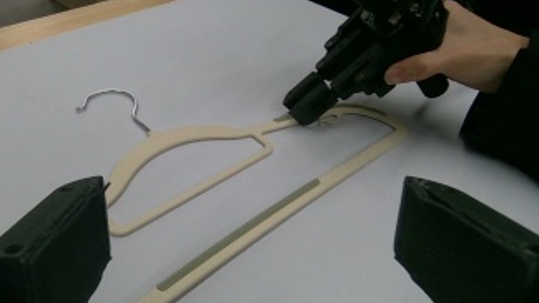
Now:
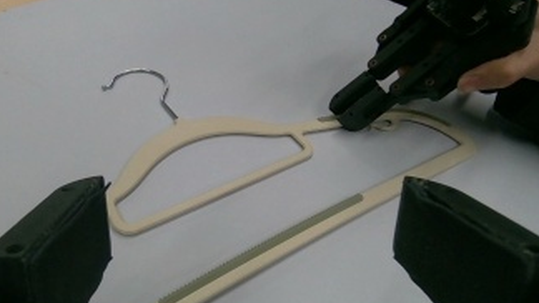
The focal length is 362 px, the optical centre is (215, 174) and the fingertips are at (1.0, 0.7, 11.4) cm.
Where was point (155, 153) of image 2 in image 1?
[135, 162]
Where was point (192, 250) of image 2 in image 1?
[179, 245]
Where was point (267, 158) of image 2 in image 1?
[234, 158]
